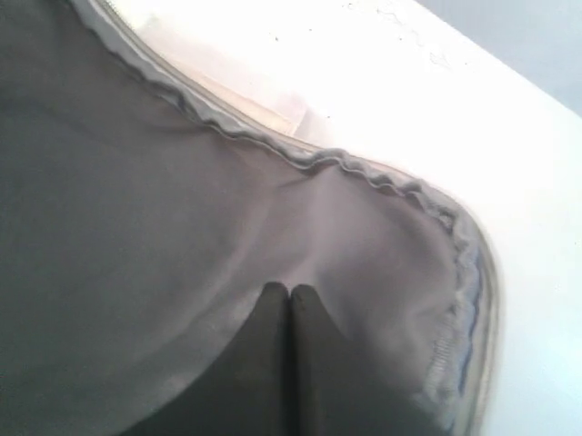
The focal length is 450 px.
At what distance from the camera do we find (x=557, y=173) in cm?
30.4

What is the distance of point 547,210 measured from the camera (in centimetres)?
29.3

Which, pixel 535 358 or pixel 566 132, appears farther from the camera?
pixel 566 132

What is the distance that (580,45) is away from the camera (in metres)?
0.355

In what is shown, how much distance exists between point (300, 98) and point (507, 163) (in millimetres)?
144

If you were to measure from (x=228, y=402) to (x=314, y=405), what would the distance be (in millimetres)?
13

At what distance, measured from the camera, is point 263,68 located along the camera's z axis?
27.3 centimetres

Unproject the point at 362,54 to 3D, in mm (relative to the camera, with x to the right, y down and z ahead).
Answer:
(48, -95, 295)

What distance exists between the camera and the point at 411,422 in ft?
0.207

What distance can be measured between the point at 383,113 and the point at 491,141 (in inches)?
3.02

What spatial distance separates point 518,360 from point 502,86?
0.590 ft

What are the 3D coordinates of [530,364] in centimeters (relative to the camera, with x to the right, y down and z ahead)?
(13.7, 9.5, 25.8)

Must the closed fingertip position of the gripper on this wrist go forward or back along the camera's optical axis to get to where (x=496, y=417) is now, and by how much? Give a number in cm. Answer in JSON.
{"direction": "forward", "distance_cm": 12.5}

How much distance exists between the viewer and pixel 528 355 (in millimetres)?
260

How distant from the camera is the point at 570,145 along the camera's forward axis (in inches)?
12.32

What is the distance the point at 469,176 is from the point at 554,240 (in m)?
0.067

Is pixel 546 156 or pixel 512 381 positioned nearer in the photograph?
pixel 512 381

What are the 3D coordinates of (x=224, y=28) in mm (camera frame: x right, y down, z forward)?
(-40, -104, 274)

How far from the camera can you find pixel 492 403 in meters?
0.247

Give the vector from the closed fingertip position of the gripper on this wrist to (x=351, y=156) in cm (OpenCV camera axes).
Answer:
(3.7, -5.7, 14.5)

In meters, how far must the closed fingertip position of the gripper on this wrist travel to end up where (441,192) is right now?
0.186

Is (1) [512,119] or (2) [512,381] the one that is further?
(1) [512,119]

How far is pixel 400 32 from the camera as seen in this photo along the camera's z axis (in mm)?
307

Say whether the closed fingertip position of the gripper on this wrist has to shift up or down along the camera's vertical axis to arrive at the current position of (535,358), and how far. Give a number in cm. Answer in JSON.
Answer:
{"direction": "down", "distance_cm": 6.0}

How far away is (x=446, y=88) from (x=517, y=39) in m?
0.118
